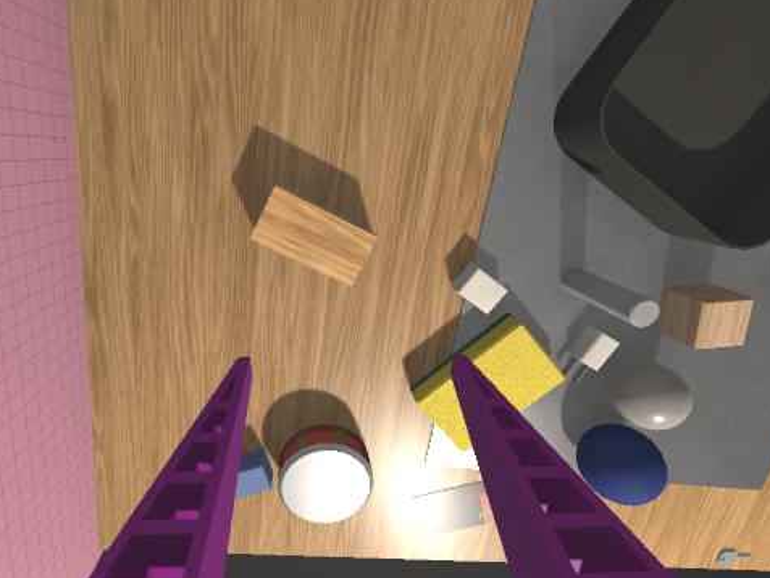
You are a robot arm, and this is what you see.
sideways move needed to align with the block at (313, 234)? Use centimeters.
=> left 1.3 centimeters
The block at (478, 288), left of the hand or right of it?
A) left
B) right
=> B
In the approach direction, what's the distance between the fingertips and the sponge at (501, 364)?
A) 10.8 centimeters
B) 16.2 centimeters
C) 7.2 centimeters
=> B
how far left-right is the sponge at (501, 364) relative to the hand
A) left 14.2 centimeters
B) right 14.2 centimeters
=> B
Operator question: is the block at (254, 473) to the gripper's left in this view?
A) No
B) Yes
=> B
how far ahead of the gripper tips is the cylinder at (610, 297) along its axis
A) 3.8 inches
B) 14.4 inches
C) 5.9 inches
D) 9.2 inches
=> C
